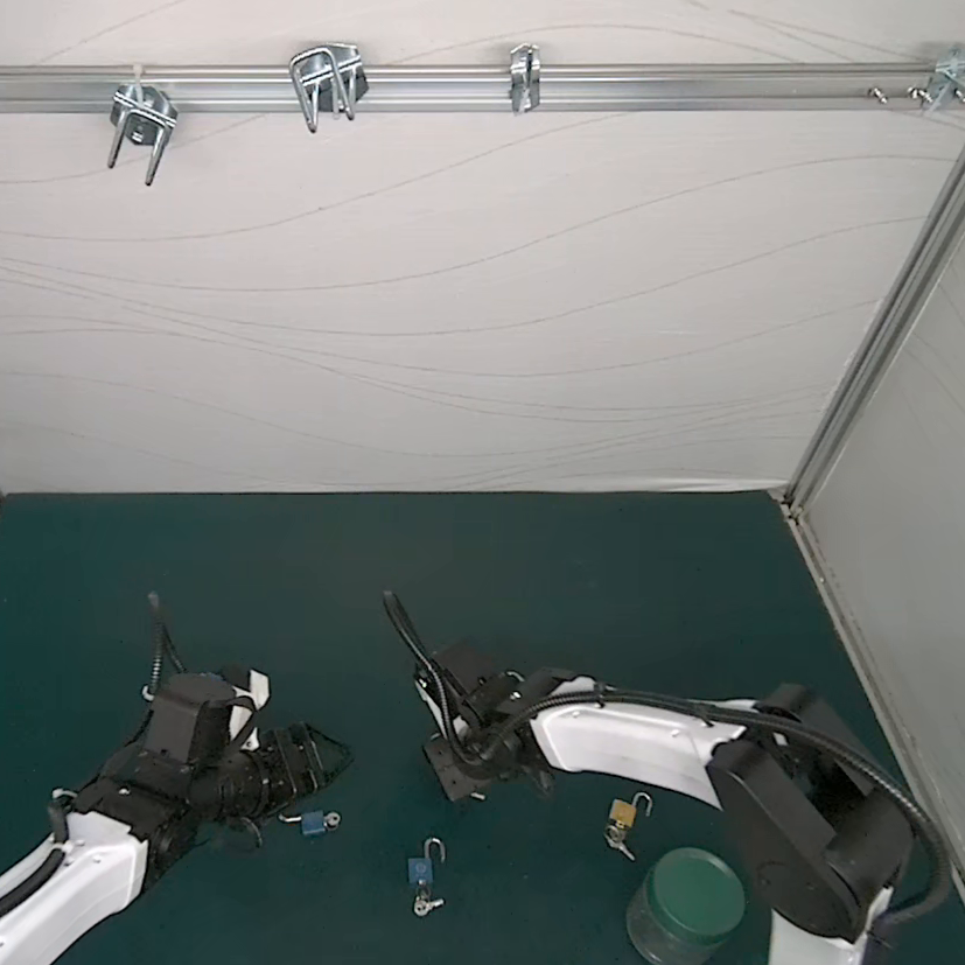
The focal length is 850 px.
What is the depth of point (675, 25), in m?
0.80
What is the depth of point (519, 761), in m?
0.70
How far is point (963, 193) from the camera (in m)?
0.92
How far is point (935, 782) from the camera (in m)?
1.01
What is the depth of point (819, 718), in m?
0.54
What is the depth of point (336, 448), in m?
1.21
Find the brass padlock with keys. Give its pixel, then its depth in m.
(623, 813), 0.926 m
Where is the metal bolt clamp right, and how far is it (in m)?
(953, 67), 0.783 m
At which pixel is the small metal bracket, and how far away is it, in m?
(523, 89), 0.798 m
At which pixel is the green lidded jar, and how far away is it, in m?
(691, 897), 0.769 m
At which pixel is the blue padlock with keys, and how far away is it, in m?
(420, 871), 0.883 m
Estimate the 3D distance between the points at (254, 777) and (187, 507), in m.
0.60
